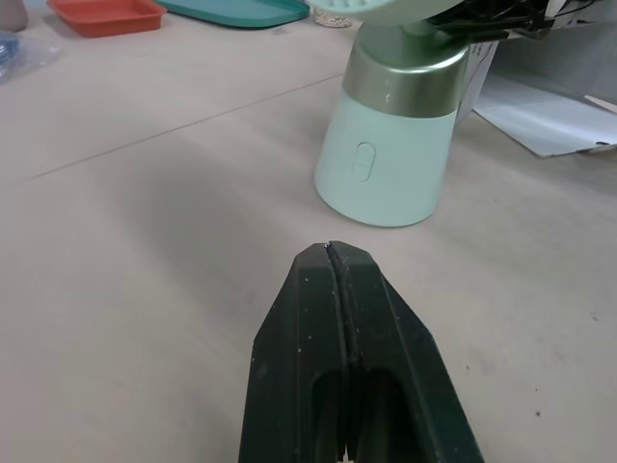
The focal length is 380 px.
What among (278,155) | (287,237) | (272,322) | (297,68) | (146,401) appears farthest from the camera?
(297,68)

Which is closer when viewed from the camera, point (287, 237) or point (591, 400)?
point (591, 400)

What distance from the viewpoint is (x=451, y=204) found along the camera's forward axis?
240 mm

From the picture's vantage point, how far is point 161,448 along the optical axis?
4.78 inches

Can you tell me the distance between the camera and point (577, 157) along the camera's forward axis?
0.304 meters

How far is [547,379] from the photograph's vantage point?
0.153 meters

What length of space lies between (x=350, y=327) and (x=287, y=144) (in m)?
0.229

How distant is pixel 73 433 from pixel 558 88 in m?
0.492

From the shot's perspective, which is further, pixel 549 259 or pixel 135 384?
pixel 549 259

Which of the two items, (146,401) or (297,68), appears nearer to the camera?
(146,401)

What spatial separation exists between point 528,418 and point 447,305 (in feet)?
0.178

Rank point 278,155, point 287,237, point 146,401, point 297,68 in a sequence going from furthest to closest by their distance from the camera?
point 297,68 > point 278,155 > point 287,237 > point 146,401

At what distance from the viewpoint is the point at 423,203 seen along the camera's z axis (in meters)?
0.218

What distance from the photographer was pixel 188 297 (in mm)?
167

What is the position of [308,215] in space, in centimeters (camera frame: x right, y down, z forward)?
(-0.1, -0.9, 22.0)

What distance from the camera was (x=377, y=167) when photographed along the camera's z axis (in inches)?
7.97

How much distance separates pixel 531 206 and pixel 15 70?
43.0 centimetres

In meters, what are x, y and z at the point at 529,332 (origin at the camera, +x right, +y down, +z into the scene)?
(0.100, 0.046, 0.171)

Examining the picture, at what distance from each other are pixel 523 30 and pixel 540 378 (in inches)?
6.76

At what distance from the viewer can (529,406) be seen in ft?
0.471

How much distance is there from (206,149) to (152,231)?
0.290 feet

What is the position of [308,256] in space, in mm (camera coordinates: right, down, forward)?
(0, 5, 83)

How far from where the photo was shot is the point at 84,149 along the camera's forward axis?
0.815 ft
